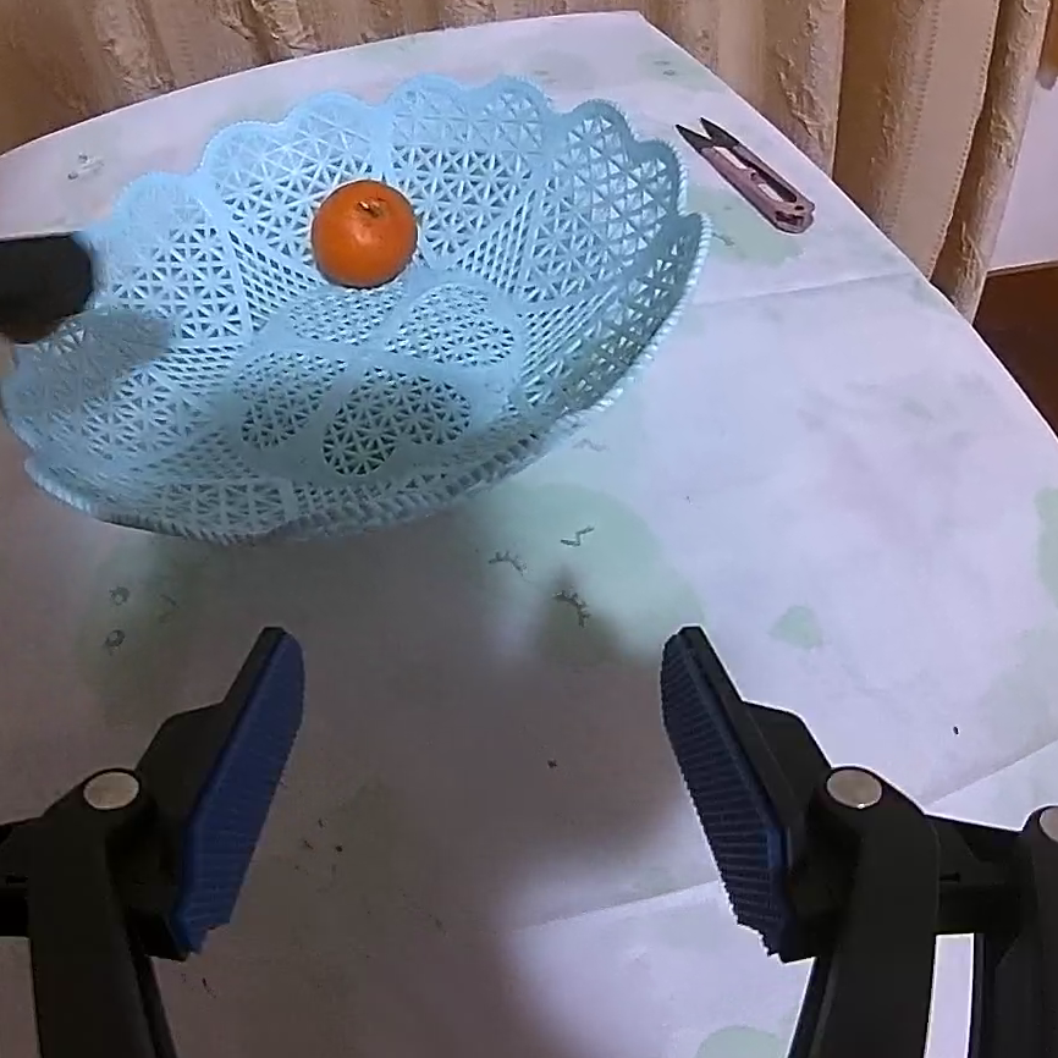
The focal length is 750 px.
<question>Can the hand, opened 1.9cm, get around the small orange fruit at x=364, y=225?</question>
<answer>No.</answer>
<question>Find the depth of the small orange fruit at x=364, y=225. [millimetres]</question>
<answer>About 251mm.</answer>
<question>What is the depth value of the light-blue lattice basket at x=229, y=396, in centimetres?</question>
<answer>About 24.7cm.</answer>
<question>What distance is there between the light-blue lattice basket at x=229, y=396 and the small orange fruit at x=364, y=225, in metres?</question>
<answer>About 0.075m.</answer>
